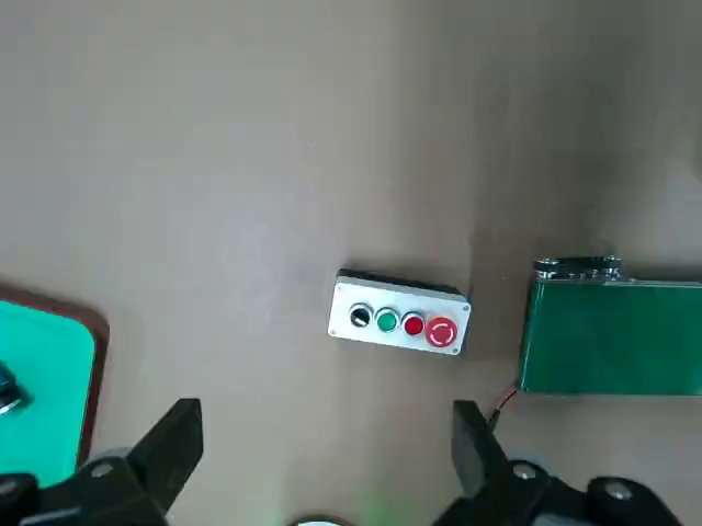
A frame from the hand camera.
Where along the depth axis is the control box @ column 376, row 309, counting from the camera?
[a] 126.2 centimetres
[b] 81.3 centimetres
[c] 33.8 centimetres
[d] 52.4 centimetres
[d] 52.4 centimetres
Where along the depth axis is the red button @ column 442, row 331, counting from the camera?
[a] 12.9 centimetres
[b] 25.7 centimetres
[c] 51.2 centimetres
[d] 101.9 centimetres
[c] 51.2 centimetres
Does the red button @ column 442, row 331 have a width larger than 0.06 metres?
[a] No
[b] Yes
[a] No
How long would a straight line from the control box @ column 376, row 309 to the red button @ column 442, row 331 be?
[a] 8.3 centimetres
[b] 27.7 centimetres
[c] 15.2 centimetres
[a] 8.3 centimetres
